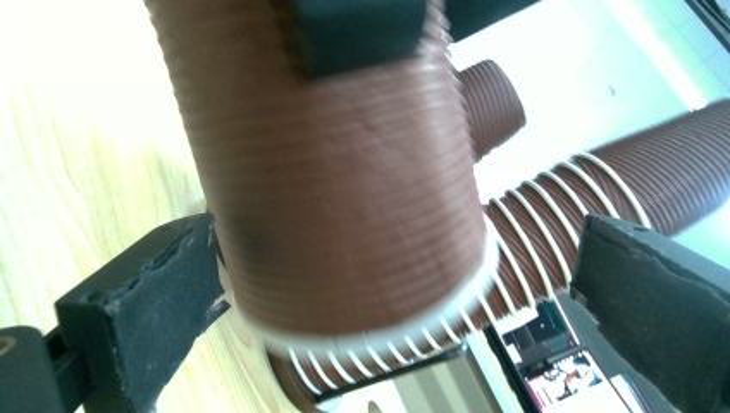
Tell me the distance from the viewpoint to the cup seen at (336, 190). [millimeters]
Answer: 72 millimeters
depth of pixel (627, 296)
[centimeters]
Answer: 8.8 centimeters
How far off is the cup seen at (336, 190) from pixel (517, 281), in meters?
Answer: 0.215 meters
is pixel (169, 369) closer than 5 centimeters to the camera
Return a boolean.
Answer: false
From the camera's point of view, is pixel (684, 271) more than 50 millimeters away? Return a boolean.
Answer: true
